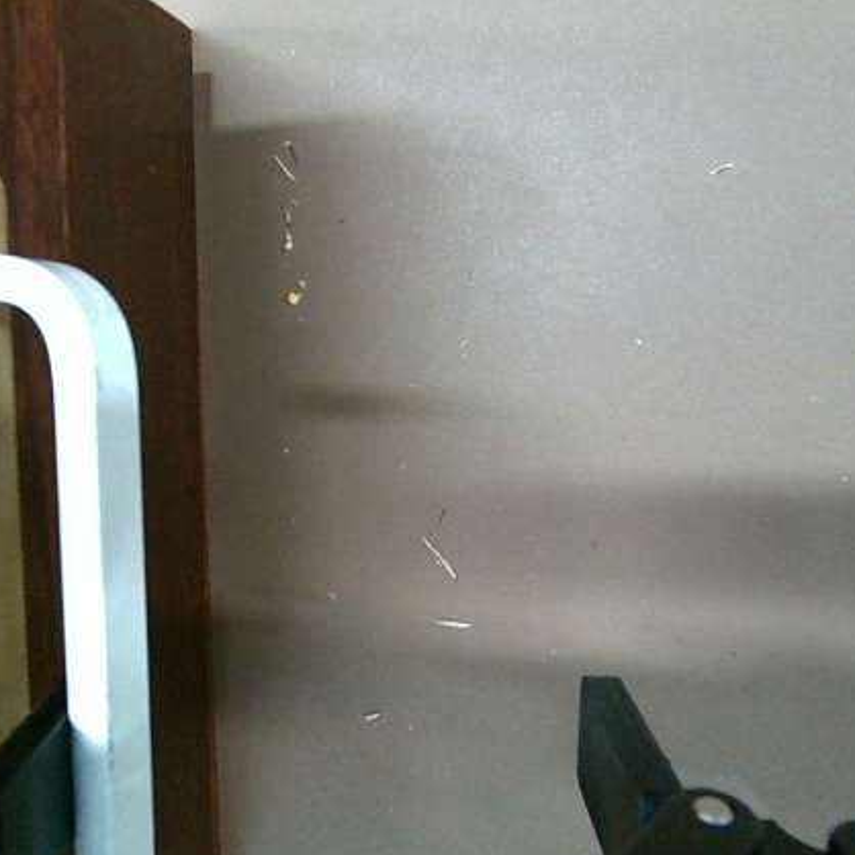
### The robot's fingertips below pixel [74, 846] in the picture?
No

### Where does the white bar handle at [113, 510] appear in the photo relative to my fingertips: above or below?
Above

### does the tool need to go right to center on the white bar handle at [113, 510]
No

